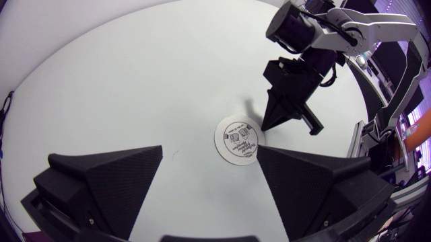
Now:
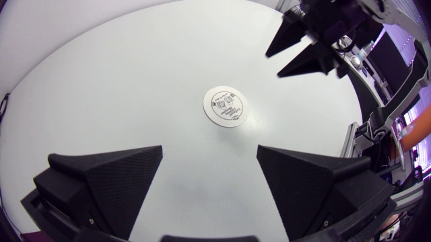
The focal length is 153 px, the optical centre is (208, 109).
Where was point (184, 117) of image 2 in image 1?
[189, 116]
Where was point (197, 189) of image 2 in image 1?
[202, 189]
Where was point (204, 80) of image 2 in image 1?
[209, 80]
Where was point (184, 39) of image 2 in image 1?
[188, 40]
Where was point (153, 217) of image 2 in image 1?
[156, 218]
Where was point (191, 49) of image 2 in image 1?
[195, 49]
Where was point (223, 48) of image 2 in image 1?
[228, 48]
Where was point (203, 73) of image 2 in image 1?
[208, 73]
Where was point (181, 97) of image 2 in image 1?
[186, 96]
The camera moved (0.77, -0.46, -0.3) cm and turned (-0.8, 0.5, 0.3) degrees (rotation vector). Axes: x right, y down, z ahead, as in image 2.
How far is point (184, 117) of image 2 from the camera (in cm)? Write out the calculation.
In image 1: (189, 116)
Lens distortion: small
Without the rotation = (189, 116) rotated by (0.8, -0.5, -0.3) degrees = (188, 114)
Shift in x = 188 − 184 = 4 px, too small to triangulate
Estimated depth ≈ 29.5 cm
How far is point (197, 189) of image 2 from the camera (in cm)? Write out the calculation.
In image 1: (202, 189)
Lens distortion: too large to triangulate
Estimated depth ≈ 23.3 cm
